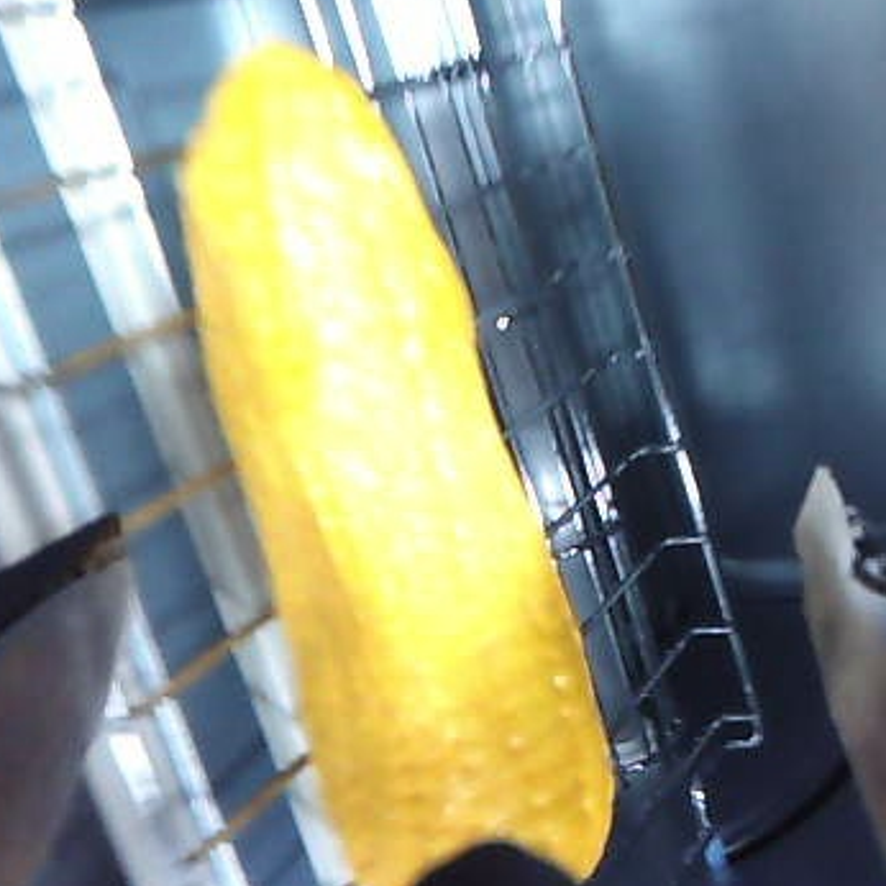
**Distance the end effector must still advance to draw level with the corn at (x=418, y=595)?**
0.026 metres.

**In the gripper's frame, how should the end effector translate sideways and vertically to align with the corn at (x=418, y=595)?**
Left: 0.008 metres; down: 0.025 metres.

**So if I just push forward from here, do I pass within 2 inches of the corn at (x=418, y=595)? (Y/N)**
Y.

